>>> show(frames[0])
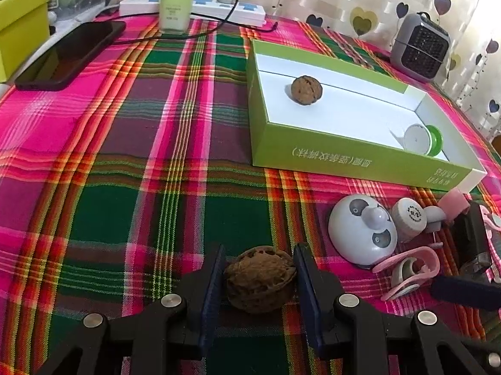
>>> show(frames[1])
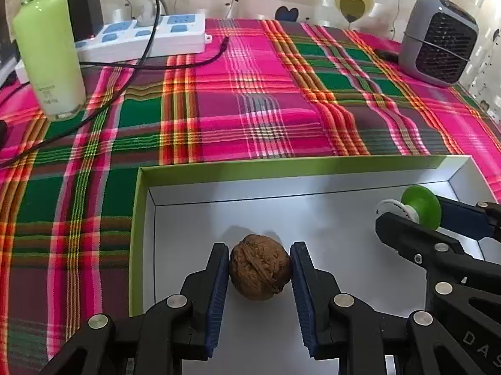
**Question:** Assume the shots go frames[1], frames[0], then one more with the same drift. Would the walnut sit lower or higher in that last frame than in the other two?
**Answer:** higher

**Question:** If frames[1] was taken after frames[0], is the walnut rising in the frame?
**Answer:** no

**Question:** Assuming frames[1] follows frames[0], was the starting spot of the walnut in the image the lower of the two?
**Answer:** no

